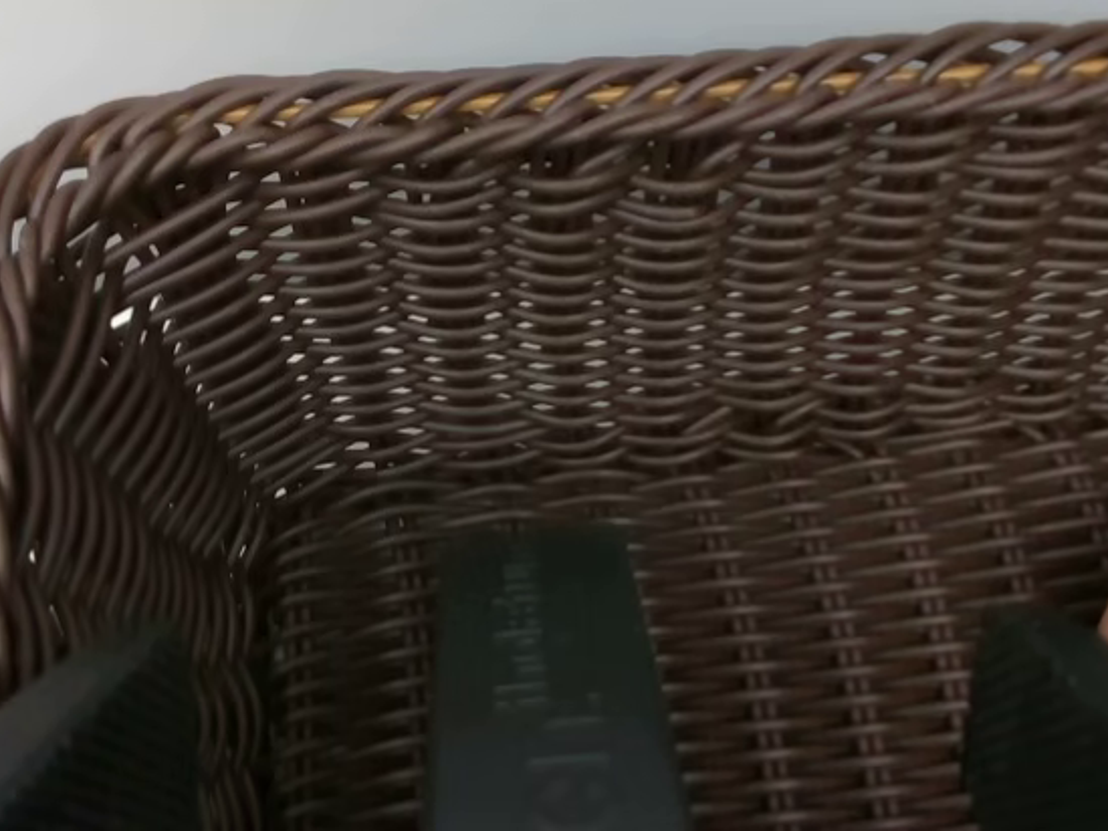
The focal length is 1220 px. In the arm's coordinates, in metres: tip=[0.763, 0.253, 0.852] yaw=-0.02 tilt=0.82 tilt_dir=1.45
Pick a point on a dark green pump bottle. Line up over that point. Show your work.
Dark green pump bottle: pixel (537, 680)
Going straight down, the gripper lands at: (531, 712)
Error right in the picture ≈ 0.002 m
Error up in the picture ≈ 0.005 m
Picture right, in the arm's axes = (cos(yaw), sin(yaw)) = (cos(-0.02), sin(-0.02)) = (1.000, -0.020)
Picture up, in the arm's axes = (-sin(yaw), cos(yaw)) = (0.020, 1.000)
Move = error right * picture right + error up * picture up = 0.002 * (1.000, -0.020) + 0.005 * (0.020, 1.000) = (0.002, 0.005) m
Goal = tip + move = (0.763, 0.253) + (0.002, 0.005) = (0.765, 0.258) m
Distance to move = sqrt(0.002^2 + 0.005^2) = 0.005 m
Lined up before moving (within 0.02 m)? 0.005 < 0.02, so yes
